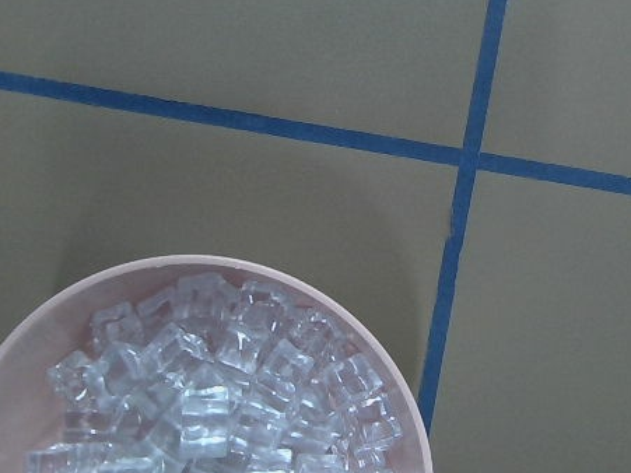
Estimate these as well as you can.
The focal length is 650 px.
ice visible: yes
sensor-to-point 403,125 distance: 14.0 inches
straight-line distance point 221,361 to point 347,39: 7.3 inches
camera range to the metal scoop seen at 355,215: not in this picture
